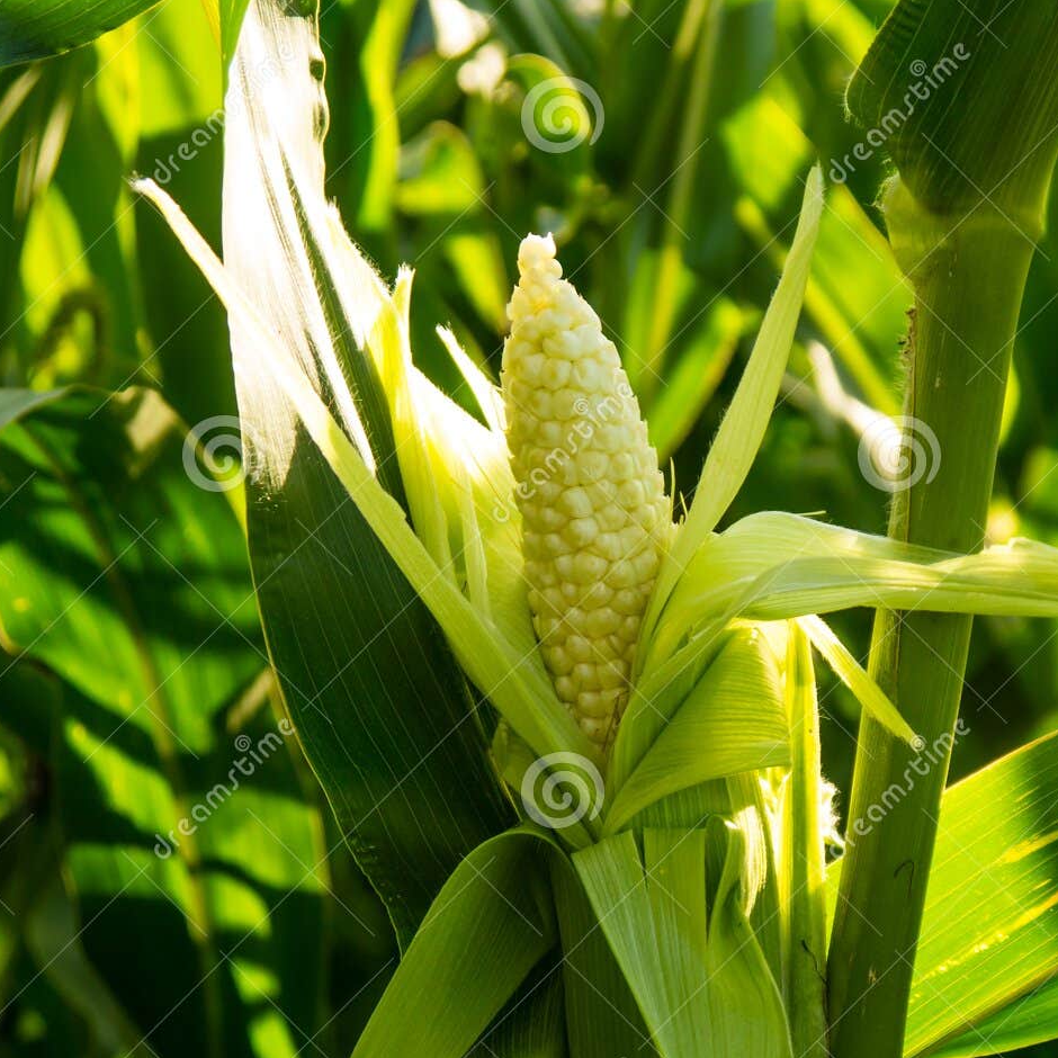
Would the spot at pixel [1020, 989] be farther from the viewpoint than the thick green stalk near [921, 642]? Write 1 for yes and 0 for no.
1
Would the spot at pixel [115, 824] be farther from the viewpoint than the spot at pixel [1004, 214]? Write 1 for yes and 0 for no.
1
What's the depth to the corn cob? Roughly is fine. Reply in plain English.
558 mm or so.
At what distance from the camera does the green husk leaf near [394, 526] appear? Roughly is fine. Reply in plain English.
Roughly 554 mm.
